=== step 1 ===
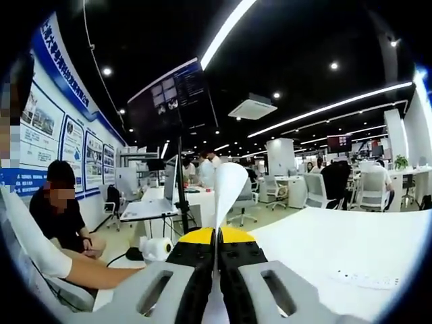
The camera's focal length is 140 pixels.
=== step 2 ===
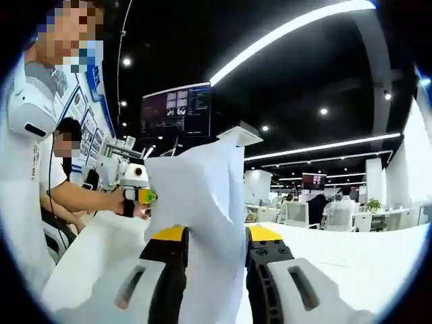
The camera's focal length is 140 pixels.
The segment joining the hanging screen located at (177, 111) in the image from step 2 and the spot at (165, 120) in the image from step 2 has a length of 11 centimetres.
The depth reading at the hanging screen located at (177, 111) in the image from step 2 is 89 centimetres.
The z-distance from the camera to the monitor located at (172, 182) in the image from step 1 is 63 centimetres.
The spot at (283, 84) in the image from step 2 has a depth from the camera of 215 centimetres.
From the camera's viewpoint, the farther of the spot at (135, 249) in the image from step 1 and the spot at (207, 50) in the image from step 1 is the spot at (207, 50) in the image from step 1.
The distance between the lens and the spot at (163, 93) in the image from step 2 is 91 centimetres.
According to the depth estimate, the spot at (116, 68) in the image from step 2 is 189 centimetres from the camera.
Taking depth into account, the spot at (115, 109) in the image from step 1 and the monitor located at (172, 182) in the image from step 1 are 379 centimetres apart.
